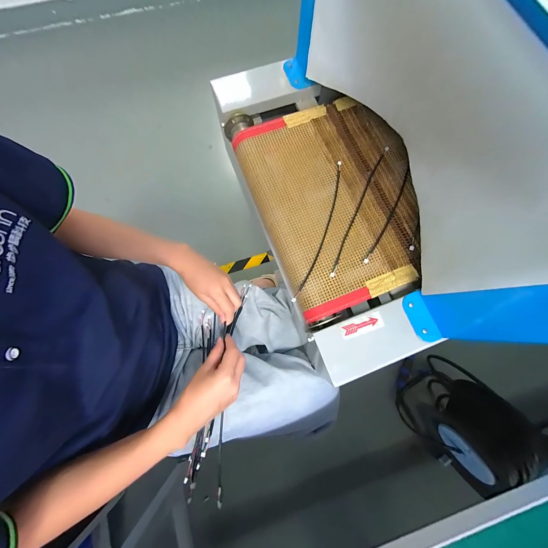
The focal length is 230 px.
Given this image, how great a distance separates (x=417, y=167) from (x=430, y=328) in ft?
0.843

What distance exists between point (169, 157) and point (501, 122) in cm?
220.8

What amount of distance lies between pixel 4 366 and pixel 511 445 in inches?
39.36

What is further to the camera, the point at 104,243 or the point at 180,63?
the point at 180,63

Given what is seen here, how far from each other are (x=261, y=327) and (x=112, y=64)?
2158 millimetres

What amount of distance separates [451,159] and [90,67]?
2.301 meters

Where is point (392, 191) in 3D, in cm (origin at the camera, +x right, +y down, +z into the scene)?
(22.4, -15.6, 44.1)

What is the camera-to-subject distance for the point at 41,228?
0.813ft

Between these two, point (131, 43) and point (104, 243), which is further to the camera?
point (131, 43)

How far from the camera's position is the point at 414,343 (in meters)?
0.362

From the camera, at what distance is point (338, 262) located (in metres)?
0.405

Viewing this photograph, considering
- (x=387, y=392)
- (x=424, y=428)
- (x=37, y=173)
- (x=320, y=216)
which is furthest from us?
(x=387, y=392)

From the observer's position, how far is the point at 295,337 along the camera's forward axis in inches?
21.97

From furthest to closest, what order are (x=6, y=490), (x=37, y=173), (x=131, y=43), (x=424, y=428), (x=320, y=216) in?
(x=131, y=43) → (x=424, y=428) → (x=320, y=216) → (x=37, y=173) → (x=6, y=490)

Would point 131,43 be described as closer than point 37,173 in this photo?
No

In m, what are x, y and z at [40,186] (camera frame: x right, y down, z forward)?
(-0.265, -0.099, 0.266)

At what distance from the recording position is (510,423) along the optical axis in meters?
0.628

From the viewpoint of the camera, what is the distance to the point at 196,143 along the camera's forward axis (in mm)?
1904

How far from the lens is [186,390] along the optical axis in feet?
0.972

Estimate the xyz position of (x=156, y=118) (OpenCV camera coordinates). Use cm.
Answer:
(-90.5, -120.0, 180.2)

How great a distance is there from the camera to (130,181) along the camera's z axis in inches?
78.40

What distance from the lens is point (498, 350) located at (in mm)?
788

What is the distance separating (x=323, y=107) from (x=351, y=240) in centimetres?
29.3
